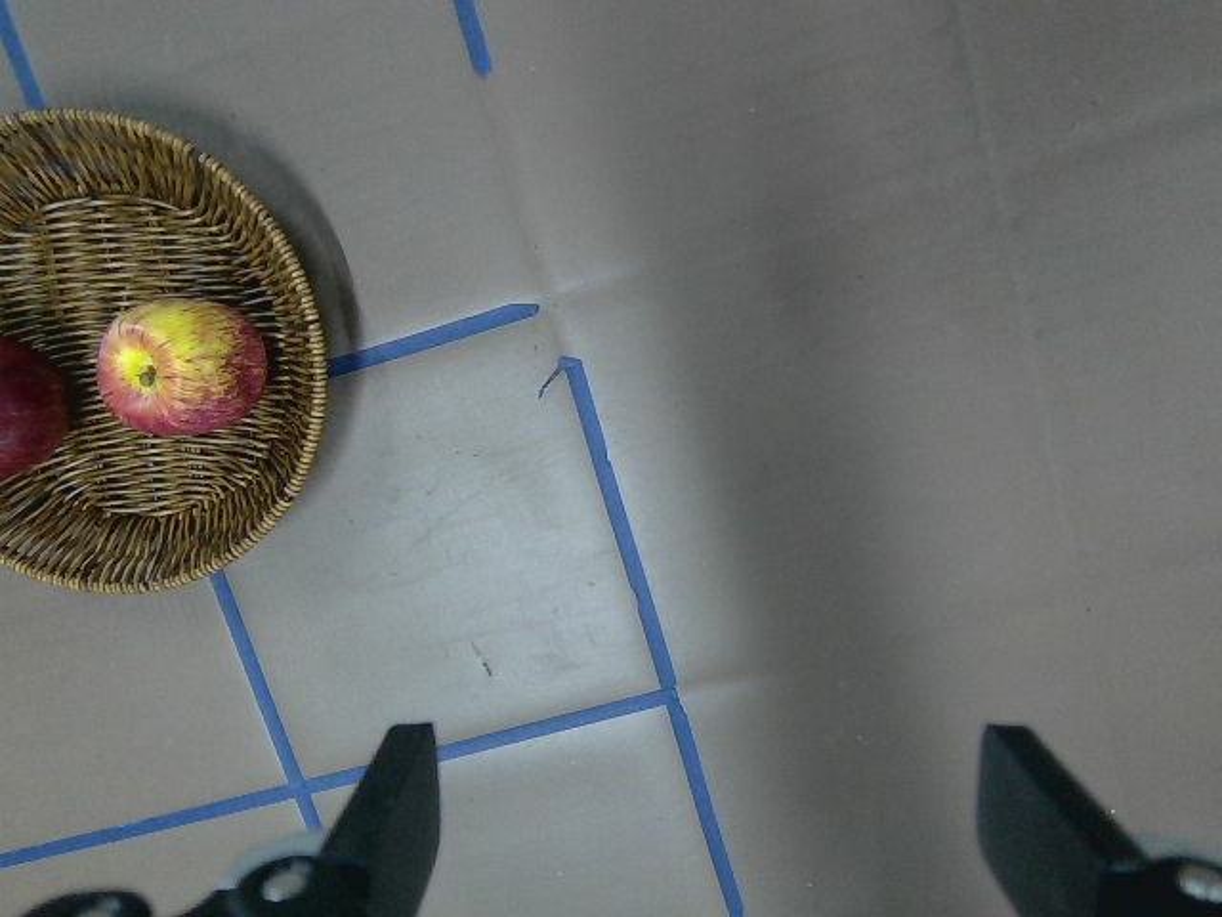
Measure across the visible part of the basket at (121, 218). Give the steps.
Actual size ≈ 24.0 cm
Edges: (163, 130), (163, 587)
Apparent size = 587 - 130 = 457 px
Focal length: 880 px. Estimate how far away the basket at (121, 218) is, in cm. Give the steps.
Distance from the camera = focal length · actual size / apparent size = 880 · 24.0 / 457 = 46.2 cm
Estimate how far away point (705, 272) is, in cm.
47.7
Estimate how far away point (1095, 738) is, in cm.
51.2
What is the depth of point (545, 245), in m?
0.479
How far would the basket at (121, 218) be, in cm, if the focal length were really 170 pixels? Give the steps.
Distance from the camera = focal length · actual size / apparent size = 170 · 24.0 / 457 = 8.9 cm
